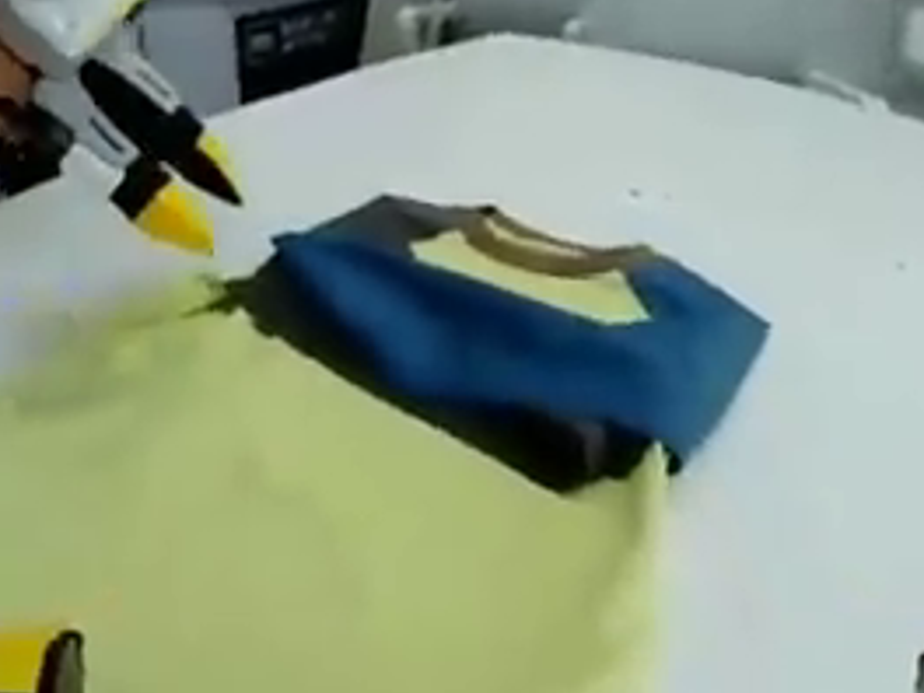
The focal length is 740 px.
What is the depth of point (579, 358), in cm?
36.0
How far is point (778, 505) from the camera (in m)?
0.301
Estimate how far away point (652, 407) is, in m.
0.319
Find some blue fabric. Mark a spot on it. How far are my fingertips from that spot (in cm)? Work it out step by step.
Where the fingertips would meet: at (540, 614), depth: about 12.8 cm
Blue fabric: at (449, 337), depth: about 38.7 cm
Ahead = object depth - fingertip depth = 38.7 - 12.8 = 25.9 cm
Right of the fingertips: about -2.7 cm
Down from the fingertips: about -4.2 cm
Distance = sqrt(ahead^2 + right^2 + down^2) = sqrt(25.9^2 + (-2.7)^2 + (-4.2)^2) = 26.4 cm
